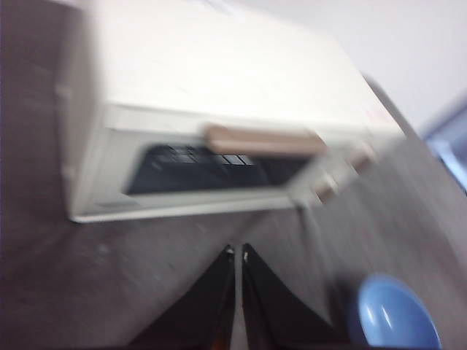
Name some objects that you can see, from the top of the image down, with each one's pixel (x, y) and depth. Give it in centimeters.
1. white toy microwave: [172, 107]; 25.1 cm
2. blue bowl: [384, 312]; 48.8 cm

